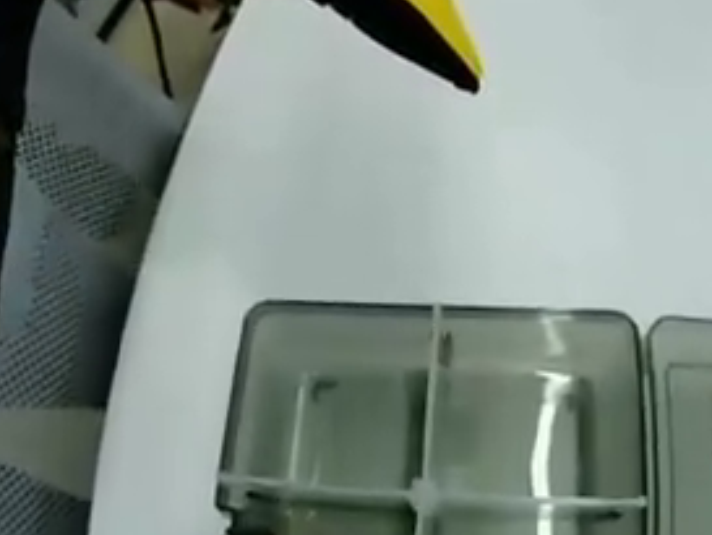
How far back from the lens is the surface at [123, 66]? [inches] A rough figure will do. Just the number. 10
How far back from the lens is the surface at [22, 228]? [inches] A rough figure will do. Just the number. 9
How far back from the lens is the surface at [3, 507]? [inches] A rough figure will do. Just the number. 8
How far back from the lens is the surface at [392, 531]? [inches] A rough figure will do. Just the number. 7
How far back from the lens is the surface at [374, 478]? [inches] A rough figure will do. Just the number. 7
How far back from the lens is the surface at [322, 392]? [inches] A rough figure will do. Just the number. 8
